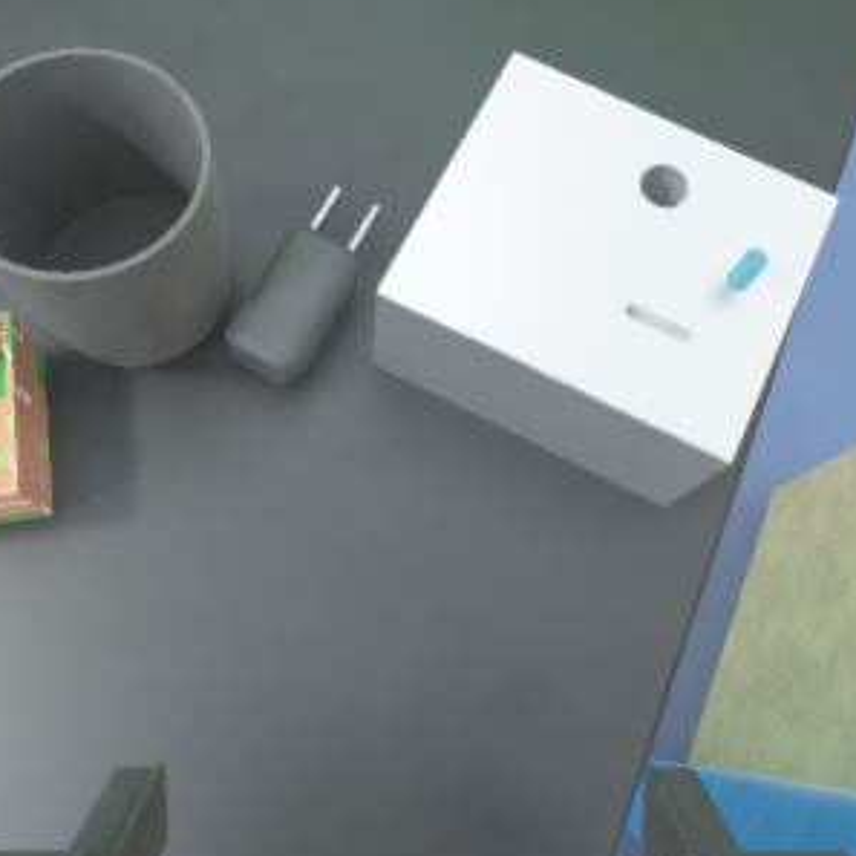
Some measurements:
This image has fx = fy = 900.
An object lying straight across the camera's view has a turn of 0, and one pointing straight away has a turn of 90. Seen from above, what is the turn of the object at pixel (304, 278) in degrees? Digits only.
63
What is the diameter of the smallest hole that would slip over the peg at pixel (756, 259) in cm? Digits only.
0.6
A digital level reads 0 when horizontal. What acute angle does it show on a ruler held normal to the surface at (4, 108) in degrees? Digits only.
0
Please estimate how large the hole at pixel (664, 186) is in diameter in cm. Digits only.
1.3
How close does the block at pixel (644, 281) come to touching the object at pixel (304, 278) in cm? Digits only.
1.4
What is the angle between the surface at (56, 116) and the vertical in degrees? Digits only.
1
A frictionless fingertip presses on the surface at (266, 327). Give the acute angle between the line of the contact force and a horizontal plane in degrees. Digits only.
88
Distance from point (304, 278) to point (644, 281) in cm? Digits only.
9.0
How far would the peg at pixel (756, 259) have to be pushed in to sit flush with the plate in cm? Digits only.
1.1
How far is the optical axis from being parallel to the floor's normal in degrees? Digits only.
18
